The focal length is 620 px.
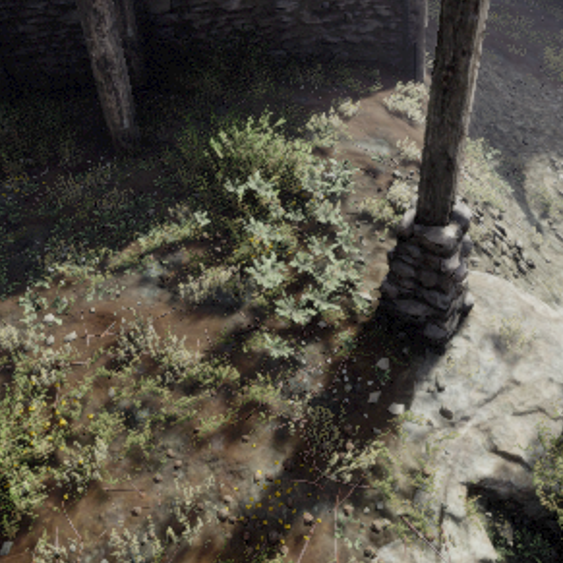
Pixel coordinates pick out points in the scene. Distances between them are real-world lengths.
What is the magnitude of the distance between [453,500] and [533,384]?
4.67 ft

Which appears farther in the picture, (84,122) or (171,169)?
(84,122)

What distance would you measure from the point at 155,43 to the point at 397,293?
21.1 feet

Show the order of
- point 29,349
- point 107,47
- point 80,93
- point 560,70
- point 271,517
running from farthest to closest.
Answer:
point 560,70 > point 80,93 > point 107,47 > point 29,349 > point 271,517

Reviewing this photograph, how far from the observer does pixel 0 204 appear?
7.76 metres

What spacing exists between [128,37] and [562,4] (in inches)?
496

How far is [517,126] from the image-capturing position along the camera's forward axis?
1236cm

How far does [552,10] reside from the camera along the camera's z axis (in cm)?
1532

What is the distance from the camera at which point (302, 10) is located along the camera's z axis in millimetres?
9894

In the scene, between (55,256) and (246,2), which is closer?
(55,256)

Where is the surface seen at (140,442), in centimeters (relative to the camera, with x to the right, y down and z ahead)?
(-111, 124, 533)

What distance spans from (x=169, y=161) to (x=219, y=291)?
92.7 inches

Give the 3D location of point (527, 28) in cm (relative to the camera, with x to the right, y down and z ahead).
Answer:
(635, -656, 1477)

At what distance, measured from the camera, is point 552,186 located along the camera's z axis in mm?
11294

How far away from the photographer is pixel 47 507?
501 centimetres

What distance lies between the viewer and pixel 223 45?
31.5ft

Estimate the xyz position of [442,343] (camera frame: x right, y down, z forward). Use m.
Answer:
(1.54, 0.56, 5.92)

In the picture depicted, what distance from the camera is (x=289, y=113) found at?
8936 millimetres

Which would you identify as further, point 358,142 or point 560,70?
point 560,70

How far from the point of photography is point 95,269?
6.84 m

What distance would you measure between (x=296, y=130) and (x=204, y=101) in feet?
5.86

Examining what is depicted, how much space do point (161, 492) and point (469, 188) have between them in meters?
6.10

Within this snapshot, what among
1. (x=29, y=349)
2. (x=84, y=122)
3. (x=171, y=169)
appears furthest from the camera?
(x=84, y=122)
